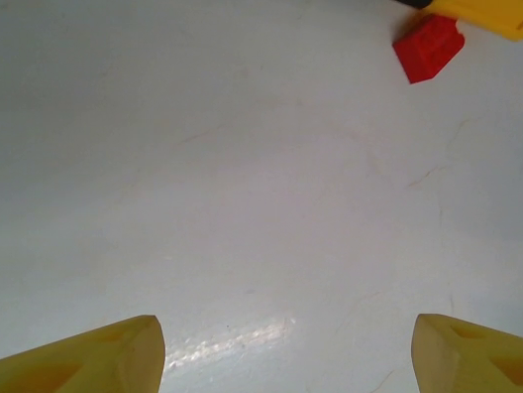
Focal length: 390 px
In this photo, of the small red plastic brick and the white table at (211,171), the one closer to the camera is the white table.
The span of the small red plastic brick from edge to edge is 3.5 centimeters.
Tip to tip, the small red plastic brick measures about 5.0 centimeters.
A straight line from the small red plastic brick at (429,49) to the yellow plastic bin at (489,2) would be 5.4 centimeters long.
